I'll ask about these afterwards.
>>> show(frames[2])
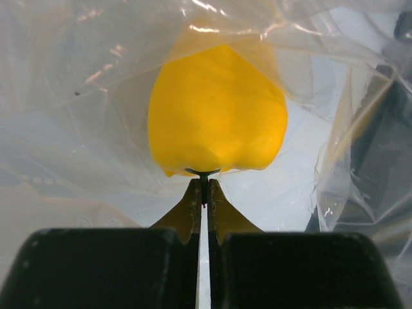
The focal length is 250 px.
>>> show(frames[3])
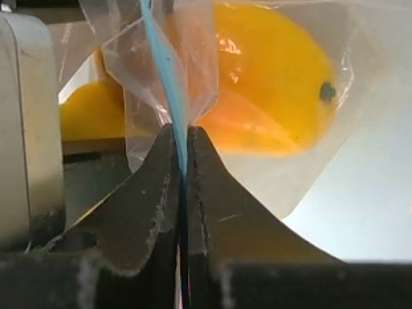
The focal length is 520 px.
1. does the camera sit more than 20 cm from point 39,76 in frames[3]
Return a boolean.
false
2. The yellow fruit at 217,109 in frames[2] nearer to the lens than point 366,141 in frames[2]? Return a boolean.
true
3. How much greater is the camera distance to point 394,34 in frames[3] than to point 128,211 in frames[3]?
Around 12.3 cm, I think.
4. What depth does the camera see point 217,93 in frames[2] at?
Roughly 12.2 cm from the viewpoint.
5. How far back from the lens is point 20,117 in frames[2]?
It's roughly 15.4 cm from the lens.
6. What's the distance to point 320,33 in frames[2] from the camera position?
Approximately 20.5 cm.
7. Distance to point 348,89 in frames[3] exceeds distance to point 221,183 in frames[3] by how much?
Something like 12.5 cm.
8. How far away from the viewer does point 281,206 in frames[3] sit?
About 27.1 cm.
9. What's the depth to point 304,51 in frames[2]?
The camera is 20.6 cm from point 304,51 in frames[2].
